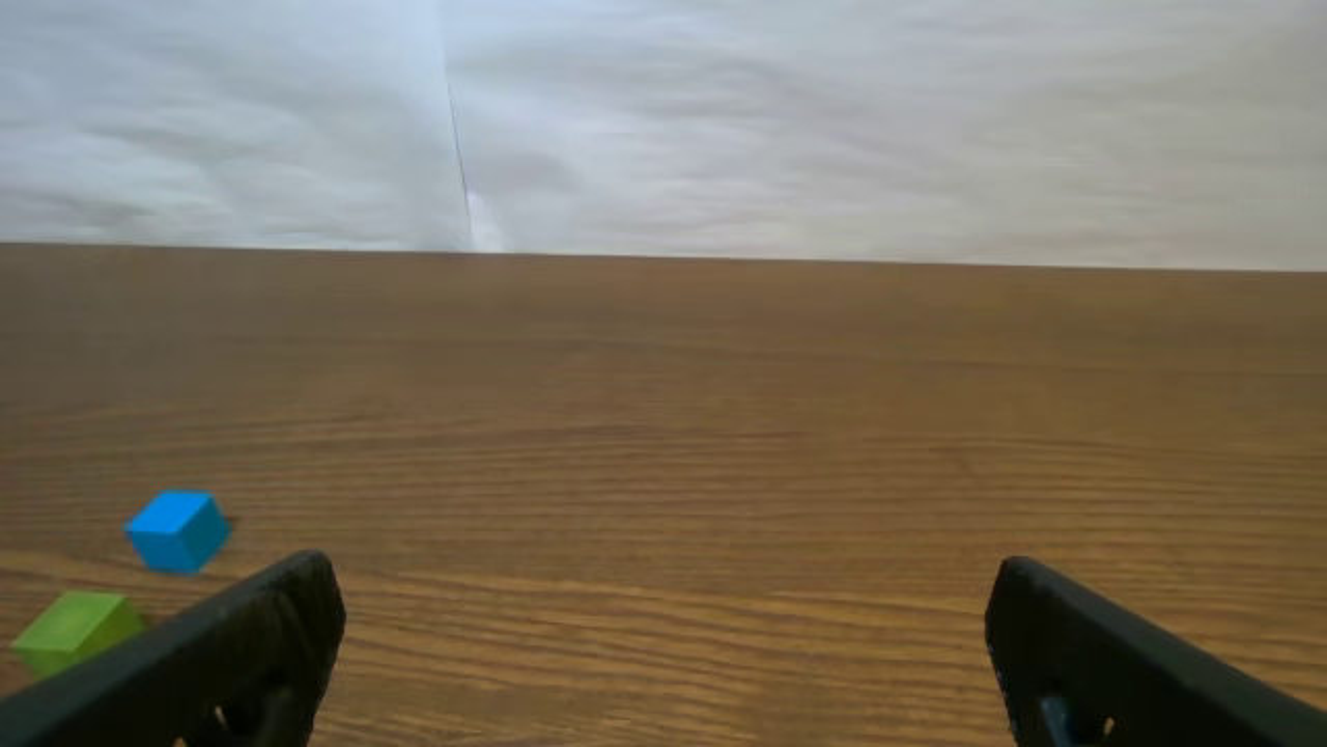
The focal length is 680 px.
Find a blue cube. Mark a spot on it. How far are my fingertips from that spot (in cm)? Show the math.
Where the fingertips would meet: pixel (662, 589), depth ≈ 9.9 cm
Blue cube: pixel (179, 528), depth ≈ 31.1 cm
Forward = object depth - fingertip depth = 31.1 - 9.9 = 21.2 cm
Right of the fingertips ≈ -22.3 cm
Down from the fingertips ≈ 3.8 cm
Straight-line distance = sqrt(forward^2 + right^2 + down^2) = sqrt(21.2^2 + (-22.3)^2 + 3.8^2) = 31.0 cm
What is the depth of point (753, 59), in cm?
53.8
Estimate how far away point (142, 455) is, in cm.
39.7
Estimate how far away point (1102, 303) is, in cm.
55.5
